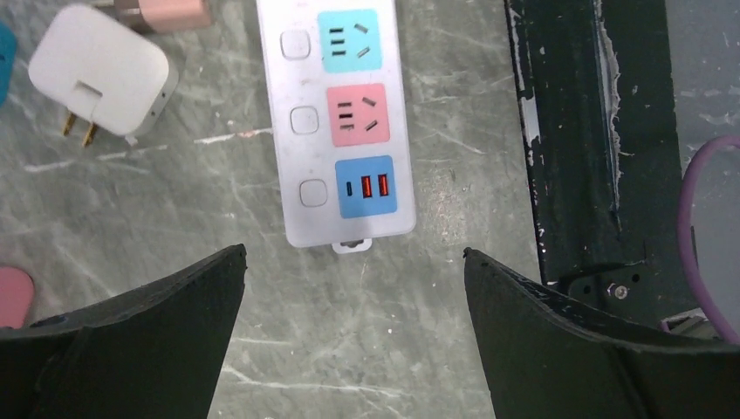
[request] distance left right from fingers to the white plug at (101, 70) (centimetres)?
[reply] left 14.6 centimeters
[request] How far in the gripper's pointing direction does the white plug at (101, 70) lie beyond the fingertips (centimetres)?
[reply] 11.2 centimeters
